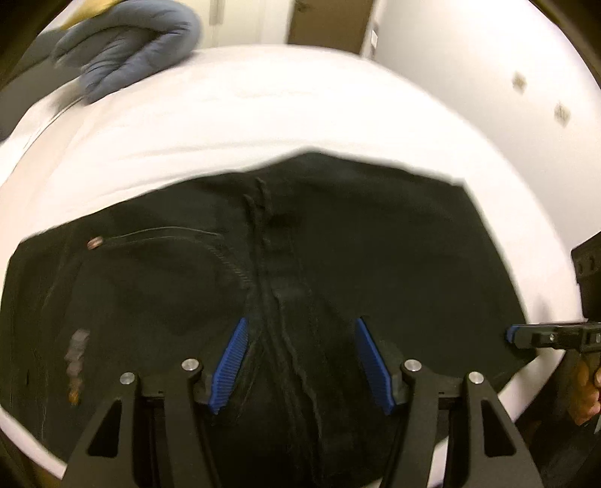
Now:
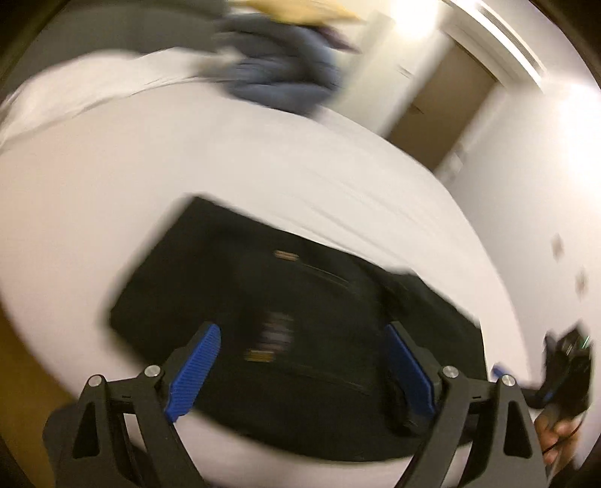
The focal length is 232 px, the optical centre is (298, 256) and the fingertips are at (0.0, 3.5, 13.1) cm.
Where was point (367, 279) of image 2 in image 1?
[218, 200]
